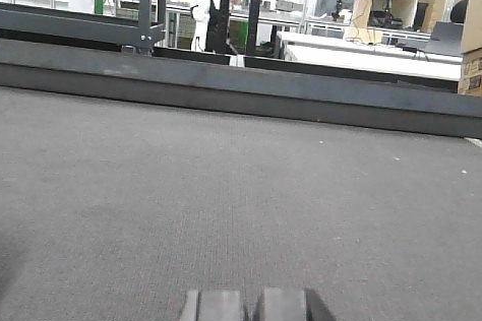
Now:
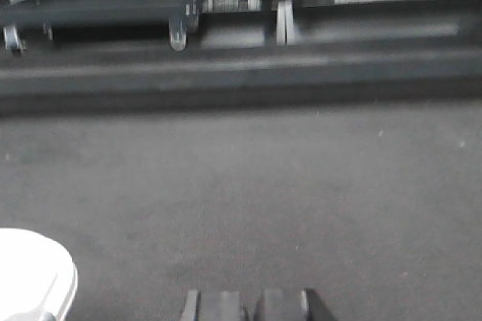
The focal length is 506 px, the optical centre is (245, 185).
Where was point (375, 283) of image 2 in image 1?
[307, 242]
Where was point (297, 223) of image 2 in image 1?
[231, 191]
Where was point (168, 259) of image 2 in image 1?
[85, 201]
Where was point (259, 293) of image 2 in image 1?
[183, 236]
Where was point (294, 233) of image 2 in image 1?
[227, 197]
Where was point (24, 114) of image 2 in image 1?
out of view
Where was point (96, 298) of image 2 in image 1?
out of view
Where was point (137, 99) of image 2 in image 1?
[78, 80]
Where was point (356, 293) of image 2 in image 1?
[286, 247]
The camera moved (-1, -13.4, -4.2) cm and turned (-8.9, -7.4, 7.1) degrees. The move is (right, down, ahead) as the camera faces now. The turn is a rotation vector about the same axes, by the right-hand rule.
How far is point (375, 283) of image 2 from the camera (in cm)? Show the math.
Same point in image 1: (307, 242)
Lens distortion: small
Corrected for the turn = (307, 242) rotated by (8.9, 7.4, -7.1) degrees = (376, 151)
Shift in y = 151 − 283 = -132 px
Pixels from centre = 151 − 185 = -34 px
Depth = (focal length × move down − pixels from centre × move ahead) / shift = (506 × (-13.4) − (-34) × (-4.2)) / (-132) = (-6780.4 − 142.8) / (-132) = -6923.2 / (-132) = 52.4 cm
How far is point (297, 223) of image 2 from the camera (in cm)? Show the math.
Same point in image 1: (231, 191)
Lens distortion: small
Corrected for the turn = (231, 191) rotated by (8.9, 7.4, -7.1) degrees = (293, 109)
Shift in y = 109 − 223 = -114 px
Pixels from centre = 109 − 185 = -76 px
Depth = (focal length × move down − pixels from centre × move ahead) / shift = (506 × (-13.4) − (-76) × (-4.2)) / (-114) = (-6780.4 − 319.2) / (-114) = -7099.6 / (-114) = 62.3 cm
